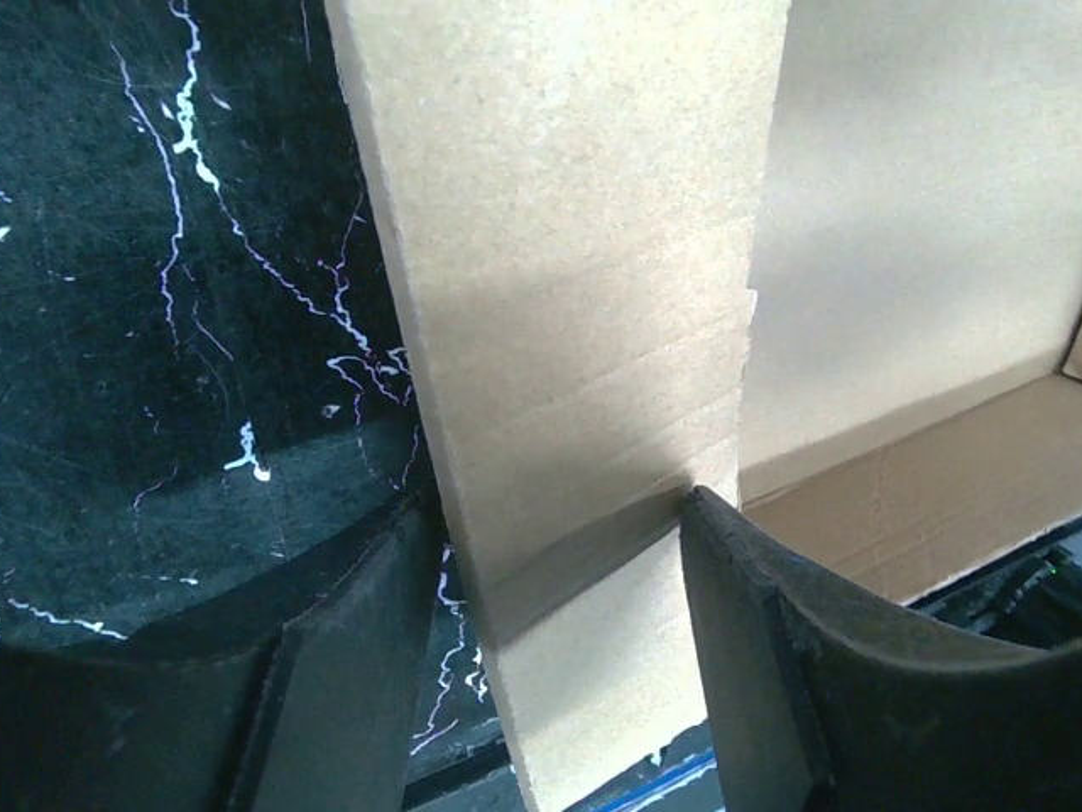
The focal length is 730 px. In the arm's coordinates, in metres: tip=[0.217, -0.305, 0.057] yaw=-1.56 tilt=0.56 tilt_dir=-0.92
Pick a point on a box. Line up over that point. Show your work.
Box: pixel (634, 161)
Where the gripper would land: (558, 499)
Offset right in the picture: about 0.004 m
Offset up in the picture: about 0.070 m
Picture right, in the arm's axes = (cos(yaw), sin(yaw)) = (cos(-1.56), sin(-1.56)) = (0.011, -1.000)
Picture up, in the arm's axes = (-sin(yaw), cos(yaw)) = (1.000, 0.011)
Move = offset right * picture right + offset up * picture up = 0.004 * (0.011, -1.000) + 0.070 * (1.000, 0.011) = (0.070, -0.003) m
New position = tip + move = (0.217, -0.305) + (0.070, -0.003) = (0.287, -0.308) m
Distance to move = sqrt(0.070^2 + (-0.003)^2) = 0.070 m
Lined up already (within 0.02 m)? 0.070 >= 0.02, so no
